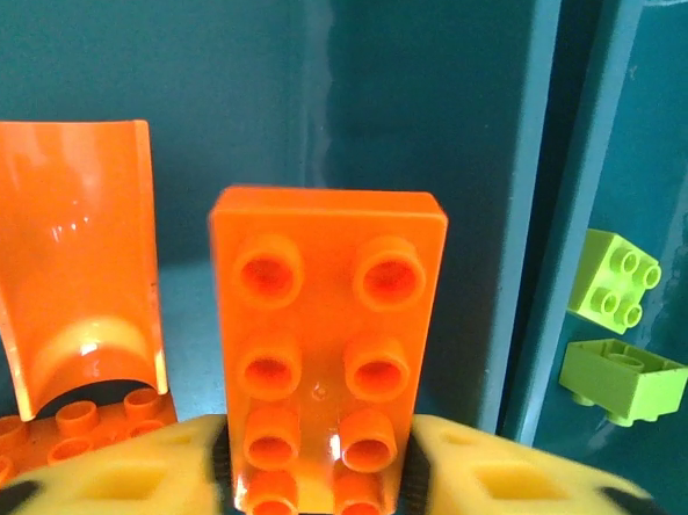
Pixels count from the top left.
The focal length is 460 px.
Compared with the orange brick at x=328, y=347, is the teal tub at x=433, y=103 on the right or the left in the picture? right
quick one: in the image, would the orange brick at x=328, y=347 go down or up to get to the teal tub at x=433, y=103? up
